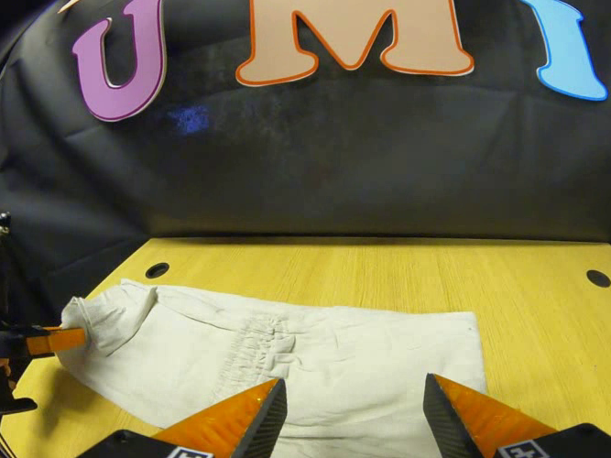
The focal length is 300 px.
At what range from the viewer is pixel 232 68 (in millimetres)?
382

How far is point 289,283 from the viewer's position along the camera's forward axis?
46.3 cm

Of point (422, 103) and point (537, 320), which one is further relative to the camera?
point (422, 103)

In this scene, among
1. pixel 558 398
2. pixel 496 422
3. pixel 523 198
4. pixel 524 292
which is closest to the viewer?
pixel 496 422

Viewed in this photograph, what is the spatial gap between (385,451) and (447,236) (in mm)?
444

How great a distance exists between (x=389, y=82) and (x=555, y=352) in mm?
481

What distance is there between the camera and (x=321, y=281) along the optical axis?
460 millimetres

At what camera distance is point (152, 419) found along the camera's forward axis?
0.231 meters

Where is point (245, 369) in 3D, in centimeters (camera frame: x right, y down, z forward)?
(-7.3, 17.7, 29.4)

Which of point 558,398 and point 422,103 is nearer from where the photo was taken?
point 558,398

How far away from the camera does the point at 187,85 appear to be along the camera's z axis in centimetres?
40.2

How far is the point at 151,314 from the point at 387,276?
1.283ft

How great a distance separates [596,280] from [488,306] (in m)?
0.267

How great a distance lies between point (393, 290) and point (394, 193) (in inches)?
7.23

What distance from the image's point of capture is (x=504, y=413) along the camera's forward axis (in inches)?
3.01

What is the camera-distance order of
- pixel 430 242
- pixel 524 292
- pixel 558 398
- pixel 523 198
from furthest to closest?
pixel 430 242 > pixel 523 198 > pixel 524 292 > pixel 558 398

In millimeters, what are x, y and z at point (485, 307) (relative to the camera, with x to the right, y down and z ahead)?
(252, 121, 345)

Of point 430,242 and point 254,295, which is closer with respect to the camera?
point 254,295

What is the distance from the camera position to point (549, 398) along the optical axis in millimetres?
181

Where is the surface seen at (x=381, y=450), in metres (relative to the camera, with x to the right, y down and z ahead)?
(0.059, 0.220, 0.183)

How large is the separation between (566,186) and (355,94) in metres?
0.421

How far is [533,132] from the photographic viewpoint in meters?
0.357

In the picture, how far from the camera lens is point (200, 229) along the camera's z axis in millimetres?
596
